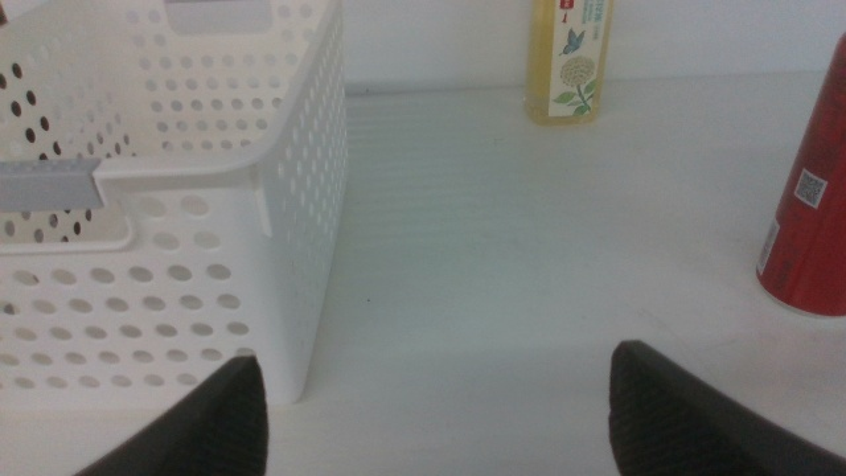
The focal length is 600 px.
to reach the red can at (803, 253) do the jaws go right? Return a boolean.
True
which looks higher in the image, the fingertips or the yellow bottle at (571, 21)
The yellow bottle at (571, 21)
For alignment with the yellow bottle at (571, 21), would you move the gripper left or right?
Right
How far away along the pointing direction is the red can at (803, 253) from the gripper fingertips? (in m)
0.184 meters
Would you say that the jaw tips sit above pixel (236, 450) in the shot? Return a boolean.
True
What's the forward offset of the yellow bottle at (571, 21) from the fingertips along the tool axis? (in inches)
15.8 inches
